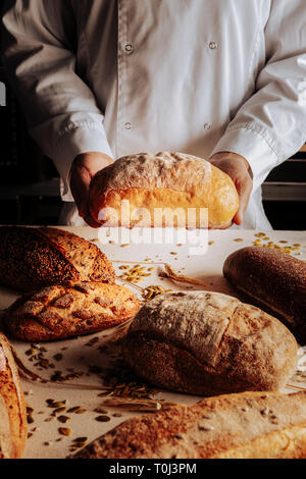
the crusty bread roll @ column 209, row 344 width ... 0.137 meters
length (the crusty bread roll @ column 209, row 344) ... 0.230 meters
